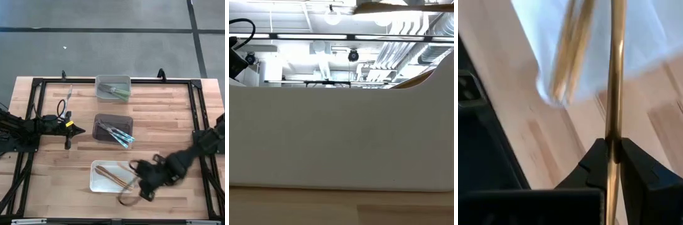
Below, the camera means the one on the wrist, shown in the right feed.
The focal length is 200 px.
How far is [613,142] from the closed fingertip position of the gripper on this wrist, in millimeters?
12

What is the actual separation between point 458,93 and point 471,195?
0.243m

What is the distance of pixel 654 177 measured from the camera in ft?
0.202

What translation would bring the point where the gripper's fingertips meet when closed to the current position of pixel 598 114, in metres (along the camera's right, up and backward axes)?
(0.012, 0.017, -0.140)

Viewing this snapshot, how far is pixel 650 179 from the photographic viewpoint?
2.38 inches

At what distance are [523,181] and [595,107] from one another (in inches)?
5.61

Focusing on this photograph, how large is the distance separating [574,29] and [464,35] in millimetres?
187

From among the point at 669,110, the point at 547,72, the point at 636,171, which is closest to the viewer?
the point at 636,171

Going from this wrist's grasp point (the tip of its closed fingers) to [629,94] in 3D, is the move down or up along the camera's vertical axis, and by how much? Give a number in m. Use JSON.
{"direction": "up", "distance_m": 0.040}

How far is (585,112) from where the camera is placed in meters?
0.252

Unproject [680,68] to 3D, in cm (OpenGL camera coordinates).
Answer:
(12.3, 5.0, -21.5)

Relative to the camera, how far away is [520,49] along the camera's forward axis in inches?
10.62

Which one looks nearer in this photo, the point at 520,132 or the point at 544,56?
the point at 544,56

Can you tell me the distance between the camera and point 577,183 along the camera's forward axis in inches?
2.39

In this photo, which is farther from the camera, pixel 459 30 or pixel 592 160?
pixel 459 30

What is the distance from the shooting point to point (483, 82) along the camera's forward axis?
0.290m

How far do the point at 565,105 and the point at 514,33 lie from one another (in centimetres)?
11.5

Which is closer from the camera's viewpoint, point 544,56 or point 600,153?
point 600,153

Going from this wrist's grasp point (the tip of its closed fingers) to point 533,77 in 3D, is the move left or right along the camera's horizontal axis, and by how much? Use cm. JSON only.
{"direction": "left", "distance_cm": 7.0}

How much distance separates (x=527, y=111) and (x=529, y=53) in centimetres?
7.5

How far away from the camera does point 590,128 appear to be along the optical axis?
0.828 ft

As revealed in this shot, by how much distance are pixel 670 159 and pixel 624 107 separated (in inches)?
3.23

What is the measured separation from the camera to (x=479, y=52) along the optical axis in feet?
0.945

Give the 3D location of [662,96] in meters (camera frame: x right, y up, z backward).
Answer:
(0.105, 0.019, -0.223)

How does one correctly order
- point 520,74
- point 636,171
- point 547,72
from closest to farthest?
point 636,171 < point 547,72 < point 520,74

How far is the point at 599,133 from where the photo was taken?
250 millimetres

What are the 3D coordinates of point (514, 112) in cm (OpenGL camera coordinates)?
(-7.4, 0.0, -28.1)
